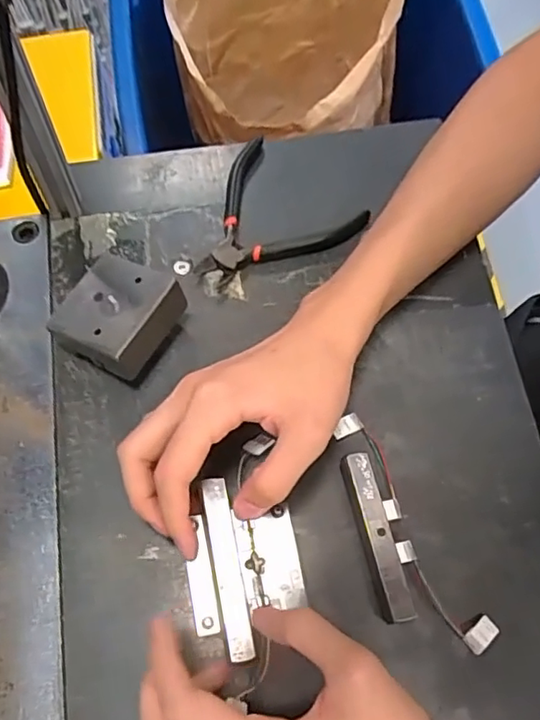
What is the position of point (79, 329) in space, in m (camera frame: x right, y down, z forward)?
(-0.116, -0.013, 0.355)

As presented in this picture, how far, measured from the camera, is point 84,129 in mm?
733

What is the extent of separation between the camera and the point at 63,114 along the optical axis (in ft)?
2.32

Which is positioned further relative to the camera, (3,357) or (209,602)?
(3,357)

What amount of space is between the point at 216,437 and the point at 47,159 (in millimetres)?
229

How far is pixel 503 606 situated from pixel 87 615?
23.9 cm

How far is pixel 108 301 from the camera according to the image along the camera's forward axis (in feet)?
1.19

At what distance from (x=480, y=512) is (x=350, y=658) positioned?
0.453ft

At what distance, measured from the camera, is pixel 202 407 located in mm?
288

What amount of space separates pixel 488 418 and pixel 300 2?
87.3 centimetres

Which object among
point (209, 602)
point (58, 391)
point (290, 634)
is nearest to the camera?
point (290, 634)

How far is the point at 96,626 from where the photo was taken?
297mm

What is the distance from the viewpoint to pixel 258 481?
283mm

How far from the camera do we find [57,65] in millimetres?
655

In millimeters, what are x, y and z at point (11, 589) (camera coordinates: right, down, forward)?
(-149, 135, 306)

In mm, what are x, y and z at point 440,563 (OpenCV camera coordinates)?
(99, 123, 320)

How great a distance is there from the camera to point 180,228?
433 mm

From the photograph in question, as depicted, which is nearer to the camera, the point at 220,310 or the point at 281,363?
the point at 281,363

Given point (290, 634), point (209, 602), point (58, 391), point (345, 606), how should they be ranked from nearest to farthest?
point (290, 634) < point (209, 602) < point (345, 606) < point (58, 391)

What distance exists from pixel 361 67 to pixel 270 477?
571 millimetres

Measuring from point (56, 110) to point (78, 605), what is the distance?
22.86 inches

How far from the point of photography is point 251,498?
291mm
